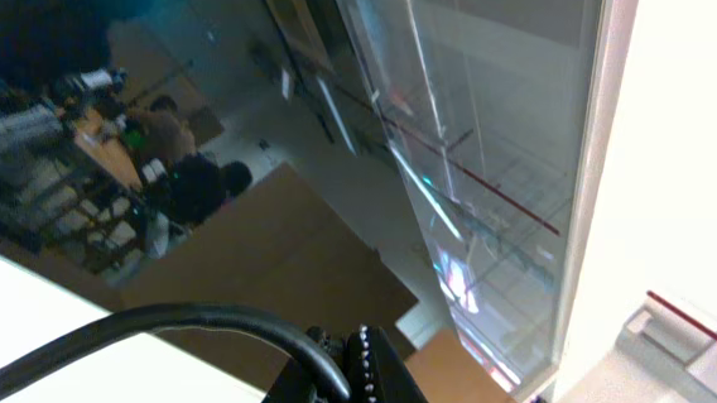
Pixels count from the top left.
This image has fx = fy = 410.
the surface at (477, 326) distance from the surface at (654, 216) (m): 1.1
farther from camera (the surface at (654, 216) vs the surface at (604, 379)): surface at (604, 379)
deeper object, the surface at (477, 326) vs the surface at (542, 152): surface at (477, 326)
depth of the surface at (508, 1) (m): 0.9
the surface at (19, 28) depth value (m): 0.4
